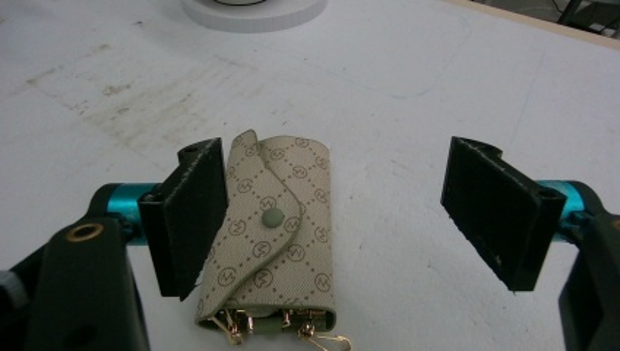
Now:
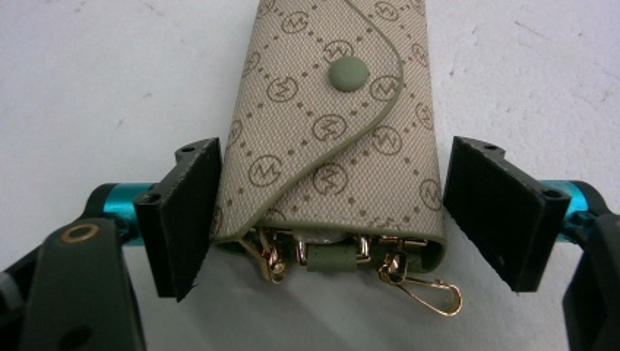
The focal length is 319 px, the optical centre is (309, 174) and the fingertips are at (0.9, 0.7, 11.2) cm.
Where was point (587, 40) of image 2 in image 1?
[435, 169]
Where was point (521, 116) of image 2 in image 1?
[393, 223]
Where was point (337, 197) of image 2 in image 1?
[267, 288]
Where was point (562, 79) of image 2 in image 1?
[419, 197]
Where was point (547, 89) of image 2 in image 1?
[410, 204]
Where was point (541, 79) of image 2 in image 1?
[406, 198]
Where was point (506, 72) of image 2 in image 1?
[385, 194]
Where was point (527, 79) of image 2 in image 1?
[397, 198]
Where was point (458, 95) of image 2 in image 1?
[354, 213]
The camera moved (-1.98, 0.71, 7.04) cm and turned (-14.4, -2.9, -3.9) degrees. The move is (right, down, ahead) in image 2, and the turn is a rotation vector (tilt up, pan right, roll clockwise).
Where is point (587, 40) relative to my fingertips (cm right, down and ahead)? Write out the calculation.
Same point in image 1: (435, 169)
Lens distortion: small
Without the rotation = (435, 169) rotated by (14.4, 2.9, 3.9) degrees = (462, 96)
Shift in x = 462 - 587 = -125 px
Pixels from centre = 462 - 309 = 153 px
Depth = (focal length * move right - pixels from centre * move ahead) / shift = (319 * (-1.98) - 153 * 7.04) / (-125) = (-631.62 - 1077.12) / (-125) = -1708.74 / (-125) = 13.7 cm
Right of the camera = (x - centre x) * depth / focal length = (587 - 309) * 13.7 / 319 = 11.9 cm
Down from the camera = (y - centre y) * depth / focal length = (40 - 174) * 13.7 / 319 = -5.8 cm
From the fingertips = (right, down, depth) - fingertips = (11.9, -5.8, 13.7) - (0.9, 0.7, 11.2) = (11.0, -6.5, 2.5) cm
Is that point where the fingertips would close? no
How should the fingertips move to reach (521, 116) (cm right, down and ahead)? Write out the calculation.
Same point in image 1: (393, 223)
Lens distortion: small
Without the rotation = (393, 223) rotated by (14.4, 2.9, 3.9) degrees = (409, 149)
Shift in x = 409 - 521 = -112 px
Pixels from centre = 409 - 309 = 100 px
Depth = (focal length * move right - pixels from centre * move ahead) / shift = (319 * (-1.98) - 100 * 7.04) / (-112) = (-631.62 - 704) / (-112) = -1335.62 / (-112) = 11.9 cm
Right of the camera = (x - centre x) * depth / focal length = (521 - 309) * 11.9 / 319 = 7.9 cm
Down from the camera = (y - centre y) * depth / focal length = (116 - 174) * 11.9 / 319 = -2.2 cm
From the fingertips = (right, down, depth) - fingertips = (7.9, -2.2, 11.9) - (0.9, 0.7, 11.2) = (7.0, -2.9, 0.7) cm
Is that point where the fingertips would close? no
